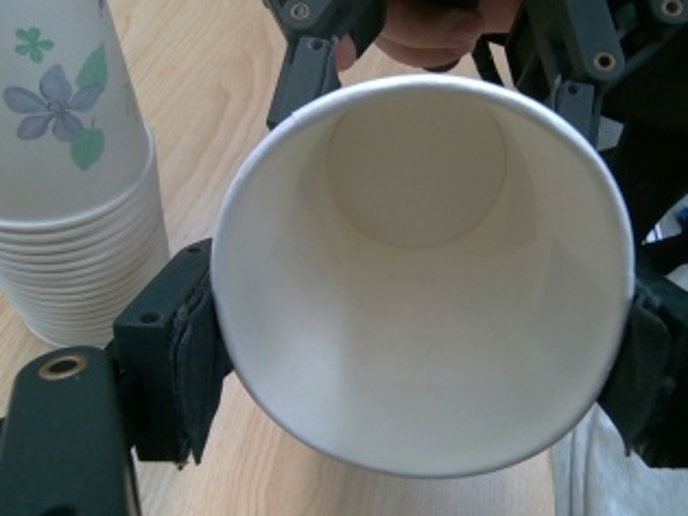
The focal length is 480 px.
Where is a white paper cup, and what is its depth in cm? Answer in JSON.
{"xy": [422, 252], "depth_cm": 15.1}
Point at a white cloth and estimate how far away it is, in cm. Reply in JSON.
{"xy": [612, 490], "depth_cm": 21.9}
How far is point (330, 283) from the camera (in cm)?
12.4
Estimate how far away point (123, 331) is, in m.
0.07
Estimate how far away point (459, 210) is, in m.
0.14
